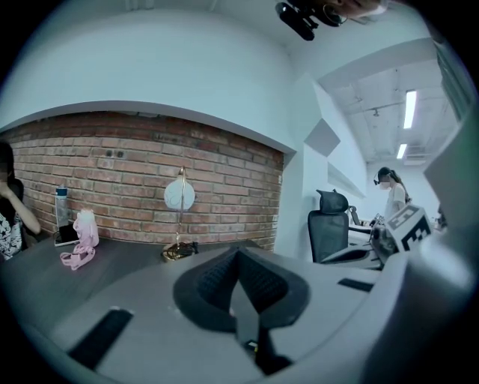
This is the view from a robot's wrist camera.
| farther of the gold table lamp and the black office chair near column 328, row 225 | black office chair |
